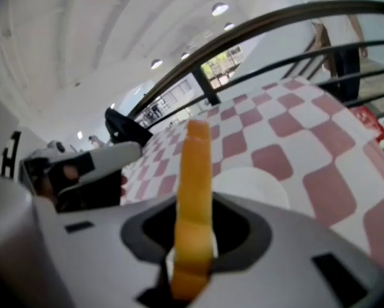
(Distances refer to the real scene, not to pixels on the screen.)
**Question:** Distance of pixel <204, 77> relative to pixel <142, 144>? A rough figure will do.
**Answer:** approx. 632 millimeters

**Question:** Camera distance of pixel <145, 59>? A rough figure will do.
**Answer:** approx. 3772 millimeters

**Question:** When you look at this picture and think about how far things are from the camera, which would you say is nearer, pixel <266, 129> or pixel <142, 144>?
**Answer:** pixel <266, 129>

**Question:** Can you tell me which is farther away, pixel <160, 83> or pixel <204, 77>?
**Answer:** pixel <160, 83>

